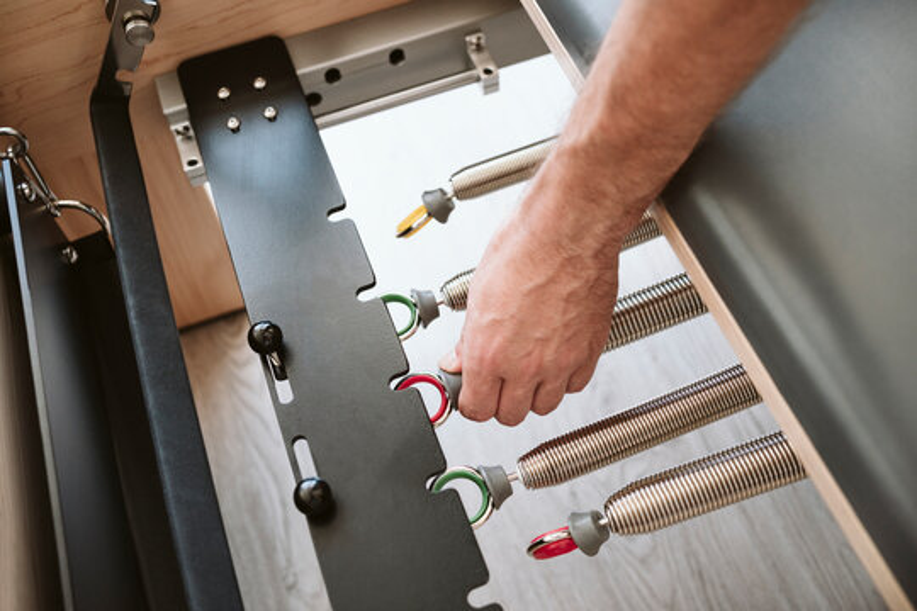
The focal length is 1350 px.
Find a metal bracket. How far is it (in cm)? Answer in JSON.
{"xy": [483, 61], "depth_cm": 118.3}
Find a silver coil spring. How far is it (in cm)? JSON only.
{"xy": [637, 428], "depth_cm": 102.6}
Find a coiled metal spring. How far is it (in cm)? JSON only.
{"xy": [627, 308], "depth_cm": 104.0}
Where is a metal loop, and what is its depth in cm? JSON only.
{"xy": [478, 482], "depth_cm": 97.1}
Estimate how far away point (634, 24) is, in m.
0.818
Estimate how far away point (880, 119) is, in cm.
80.9
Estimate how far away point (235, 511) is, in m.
1.443
